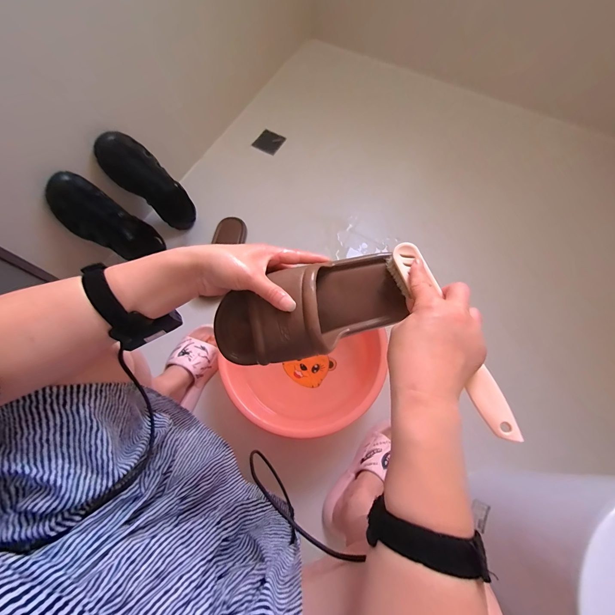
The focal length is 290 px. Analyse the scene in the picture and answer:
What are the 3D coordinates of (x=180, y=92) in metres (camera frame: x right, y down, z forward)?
(-0.482, -0.816, 1.116)

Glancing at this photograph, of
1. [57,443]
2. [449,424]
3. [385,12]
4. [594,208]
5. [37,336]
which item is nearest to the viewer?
[449,424]

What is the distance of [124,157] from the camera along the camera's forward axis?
2.418ft

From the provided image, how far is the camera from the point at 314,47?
1.211 m

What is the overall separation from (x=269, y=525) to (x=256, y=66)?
1.527 m

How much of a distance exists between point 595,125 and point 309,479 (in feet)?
6.744

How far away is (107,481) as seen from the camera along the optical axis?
0.338 meters

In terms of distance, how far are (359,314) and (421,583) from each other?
25.4cm

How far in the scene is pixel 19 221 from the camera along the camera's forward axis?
684 mm

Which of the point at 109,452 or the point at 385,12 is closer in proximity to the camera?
the point at 109,452

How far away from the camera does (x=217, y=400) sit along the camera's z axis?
30.10 inches

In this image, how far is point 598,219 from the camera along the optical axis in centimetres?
99.7

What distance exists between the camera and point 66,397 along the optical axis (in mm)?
320

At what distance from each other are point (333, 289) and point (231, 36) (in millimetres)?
1198

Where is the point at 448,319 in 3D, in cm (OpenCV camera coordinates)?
(12.5, 1.1, 26.2)

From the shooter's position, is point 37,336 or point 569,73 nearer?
point 37,336

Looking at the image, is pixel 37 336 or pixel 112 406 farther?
pixel 112 406

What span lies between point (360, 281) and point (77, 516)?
42.8 centimetres

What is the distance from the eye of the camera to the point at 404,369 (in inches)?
9.81

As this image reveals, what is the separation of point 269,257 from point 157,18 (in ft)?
3.188

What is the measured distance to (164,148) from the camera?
1316 mm

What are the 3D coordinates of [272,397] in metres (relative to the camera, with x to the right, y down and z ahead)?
(-0.089, 0.228, 0.745)

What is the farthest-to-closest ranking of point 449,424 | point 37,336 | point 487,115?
1. point 487,115
2. point 37,336
3. point 449,424
